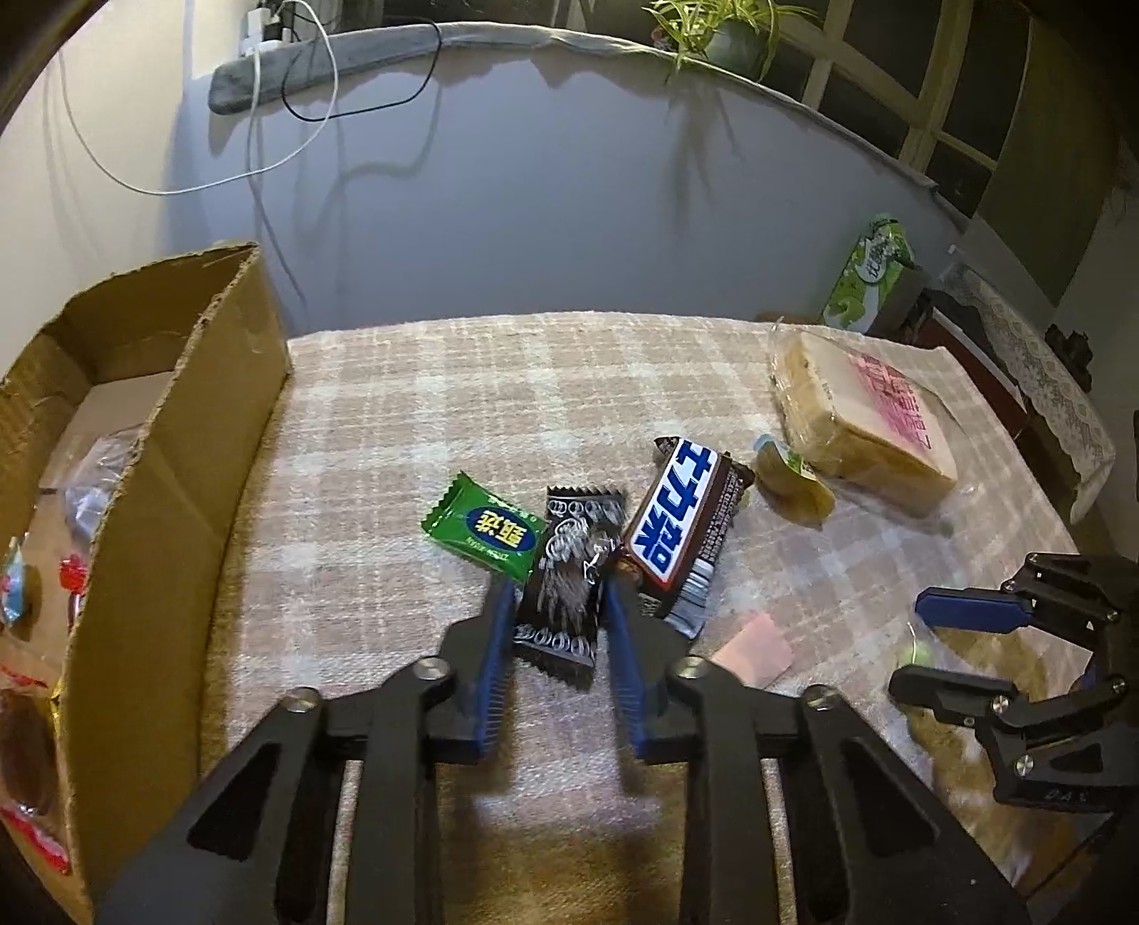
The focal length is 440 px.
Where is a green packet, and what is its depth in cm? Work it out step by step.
Pixel: (472, 521)
Opposite edges: (469, 558), (504, 500)
Size in pixels = sqrt((504 - 469)**2 + (558 - 500)**2) = 68 px
True size ~ 2.2 cm
Distance = focal length * true size / size in pixels = 440 * 2.2 / 68 = 14.2 cm
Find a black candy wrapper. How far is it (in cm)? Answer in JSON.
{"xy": [555, 630], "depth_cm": 11.4}
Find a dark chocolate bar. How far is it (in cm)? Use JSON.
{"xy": [674, 538], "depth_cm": 12.9}
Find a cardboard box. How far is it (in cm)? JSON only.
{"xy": [207, 341], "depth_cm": 9.5}
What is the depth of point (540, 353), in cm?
20.2
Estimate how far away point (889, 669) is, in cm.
12.6
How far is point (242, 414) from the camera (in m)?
0.126
